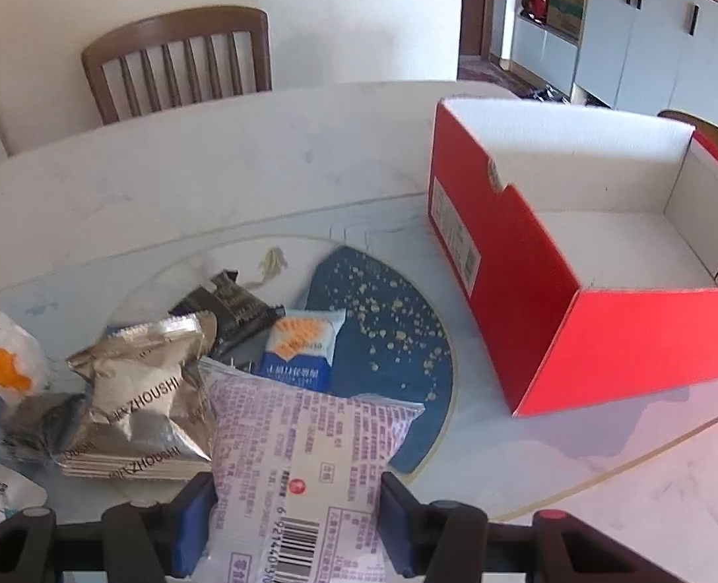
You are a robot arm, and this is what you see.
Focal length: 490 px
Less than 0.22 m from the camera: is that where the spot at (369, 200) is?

No

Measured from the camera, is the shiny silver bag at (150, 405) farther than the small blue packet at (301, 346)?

No

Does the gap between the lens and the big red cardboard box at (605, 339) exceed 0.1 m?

Yes

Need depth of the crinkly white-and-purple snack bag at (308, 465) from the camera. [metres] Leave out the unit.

0.124

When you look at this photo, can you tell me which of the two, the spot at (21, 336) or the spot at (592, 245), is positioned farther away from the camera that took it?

spot at (592, 245)

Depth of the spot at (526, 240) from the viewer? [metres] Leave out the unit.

0.255

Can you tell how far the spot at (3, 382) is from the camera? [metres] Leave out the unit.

0.257

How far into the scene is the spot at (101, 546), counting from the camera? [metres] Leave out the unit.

0.072

